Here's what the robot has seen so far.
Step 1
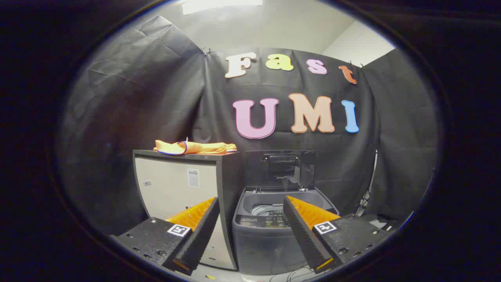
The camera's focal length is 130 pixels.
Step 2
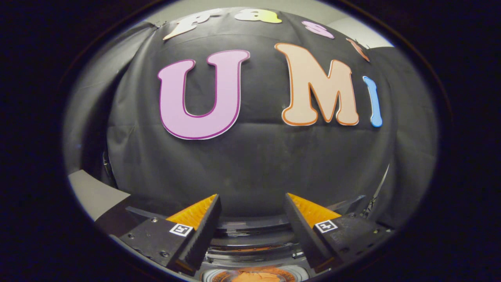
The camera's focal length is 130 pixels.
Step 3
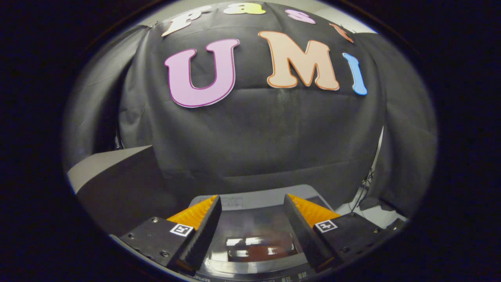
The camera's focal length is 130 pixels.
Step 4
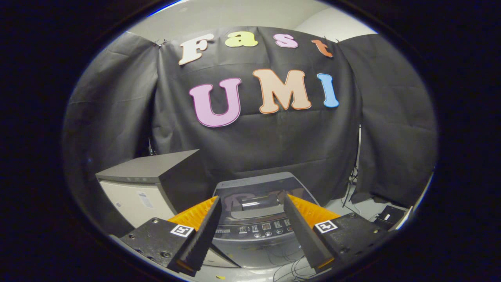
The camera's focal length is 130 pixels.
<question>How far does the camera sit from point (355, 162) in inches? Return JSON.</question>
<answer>{"estimate_in": 35.9}</answer>
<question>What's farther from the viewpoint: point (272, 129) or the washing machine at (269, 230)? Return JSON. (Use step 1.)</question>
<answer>{"estimate": "point (272, 129)"}</answer>
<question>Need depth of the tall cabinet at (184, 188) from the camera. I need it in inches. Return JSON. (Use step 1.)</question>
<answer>{"estimate_in": 12.1}</answer>
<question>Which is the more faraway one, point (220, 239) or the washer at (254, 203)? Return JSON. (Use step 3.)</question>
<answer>{"estimate": "washer at (254, 203)"}</answer>
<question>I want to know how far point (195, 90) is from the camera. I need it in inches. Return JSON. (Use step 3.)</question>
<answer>{"estimate_in": 15.0}</answer>
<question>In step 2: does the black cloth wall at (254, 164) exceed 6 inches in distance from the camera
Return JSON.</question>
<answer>{"estimate": true}</answer>
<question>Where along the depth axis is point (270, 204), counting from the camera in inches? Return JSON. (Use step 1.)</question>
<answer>{"estimate_in": 19.2}</answer>
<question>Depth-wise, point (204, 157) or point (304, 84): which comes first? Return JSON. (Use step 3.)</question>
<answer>{"estimate": "point (304, 84)"}</answer>
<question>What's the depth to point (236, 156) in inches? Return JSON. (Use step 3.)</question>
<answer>{"estimate_in": 19.0}</answer>
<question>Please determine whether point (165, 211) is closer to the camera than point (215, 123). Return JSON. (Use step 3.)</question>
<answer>{"estimate": true}</answer>
